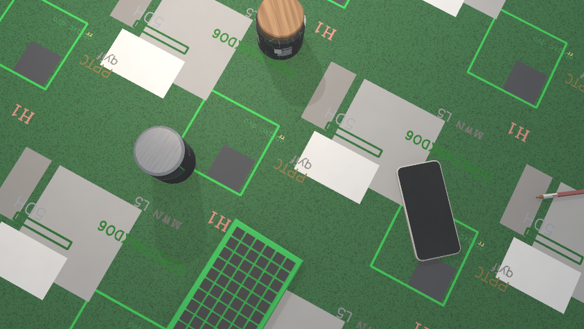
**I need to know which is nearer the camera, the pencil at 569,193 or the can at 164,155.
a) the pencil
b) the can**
b

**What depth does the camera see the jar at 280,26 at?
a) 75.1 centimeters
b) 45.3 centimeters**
a

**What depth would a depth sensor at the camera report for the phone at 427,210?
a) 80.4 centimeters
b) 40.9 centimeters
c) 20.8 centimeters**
a

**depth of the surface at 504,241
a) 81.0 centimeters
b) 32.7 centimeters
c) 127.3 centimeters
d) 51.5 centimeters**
a

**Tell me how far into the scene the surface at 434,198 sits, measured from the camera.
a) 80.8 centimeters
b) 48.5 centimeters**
a

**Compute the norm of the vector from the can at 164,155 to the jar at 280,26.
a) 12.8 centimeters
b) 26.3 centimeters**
b

